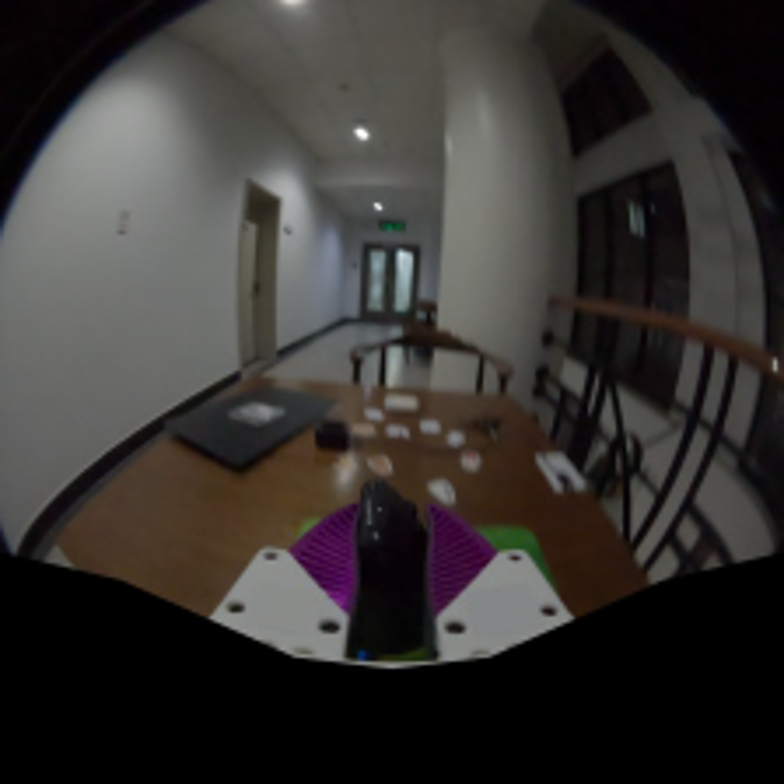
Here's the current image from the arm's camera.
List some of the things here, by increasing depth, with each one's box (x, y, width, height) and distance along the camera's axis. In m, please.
1. small white object: [210, 550, 140, 112]; 0.068 m
2. small white object: [438, 550, 132, 112]; 0.068 m
3. green mat: [298, 518, 258, 70]; 0.297 m
4. small white object: [427, 480, 28, 28]; 0.388 m
5. small white object: [536, 452, 52, 42]; 0.451 m
6. black laptop: [168, 388, 168, 84]; 0.453 m
7. small black box: [315, 420, 35, 32]; 0.456 m
8. small white object: [462, 452, 21, 20]; 0.458 m
9. small white object: [228, 402, 59, 25]; 0.524 m
10. small white object: [448, 430, 18, 18]; 0.525 m
11. small white object: [385, 424, 25, 17]; 0.539 m
12. small white object: [385, 396, 35, 17]; 0.622 m
13. wooden chair: [350, 326, 164, 70]; 1.395 m

